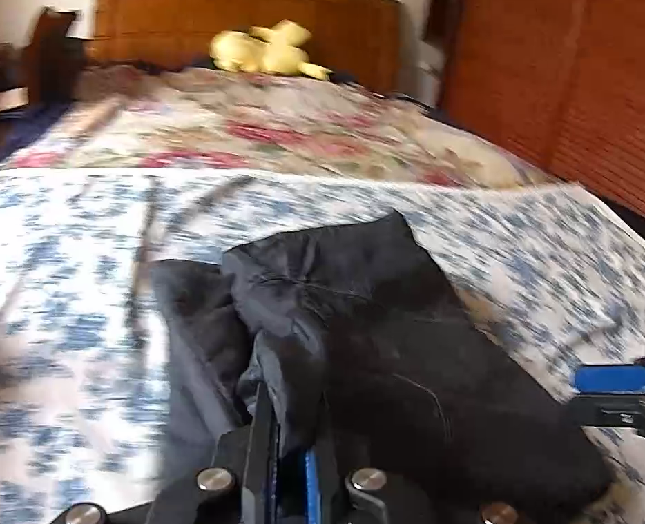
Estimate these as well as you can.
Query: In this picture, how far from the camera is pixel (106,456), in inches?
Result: 9.4 inches
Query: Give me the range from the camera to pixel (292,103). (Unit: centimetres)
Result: 145.2 centimetres
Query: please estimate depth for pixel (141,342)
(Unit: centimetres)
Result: 34.9 centimetres
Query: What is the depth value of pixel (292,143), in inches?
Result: 40.3 inches
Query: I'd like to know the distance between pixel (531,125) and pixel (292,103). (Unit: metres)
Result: 0.851 metres
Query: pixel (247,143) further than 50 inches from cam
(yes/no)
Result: no
